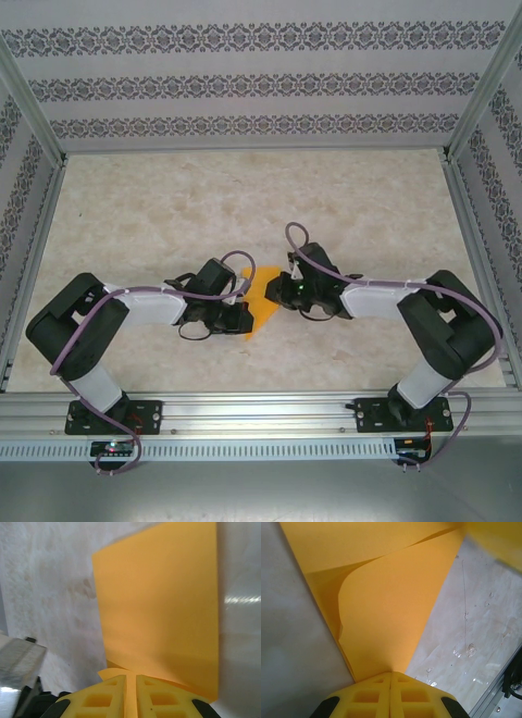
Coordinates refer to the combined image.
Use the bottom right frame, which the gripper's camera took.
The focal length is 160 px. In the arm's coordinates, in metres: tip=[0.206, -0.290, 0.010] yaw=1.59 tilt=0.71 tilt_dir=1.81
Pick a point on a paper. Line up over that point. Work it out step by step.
Paper: pixel (391, 603)
Going straight down, the gripper lands at: (389, 679)
Error right in the image ≈ 0.001 m
Error up in the image ≈ 0.045 m
Image right, in the arm's axes = (cos(yaw), sin(yaw)) = (cos(1.59), sin(1.59)) = (-0.019, 1.000)
Image up, in the arm's axes = (-sin(yaw), cos(yaw)) = (-1.000, -0.019)
Move = error right · image right + error up · image up = 0.001 · (-0.019, 1.000) + 0.045 · (-1.000, -0.019) = (-0.045, 0.000) m
Goal = tip + move = (0.206, -0.290) + (-0.045, 0.000) = (0.161, -0.290) m
Length of the move = √((-0.045)² + 0.000²) = 0.045 m
Lined up before the move (within 0.02 m)? 0.045 ≥ 0.02, so no
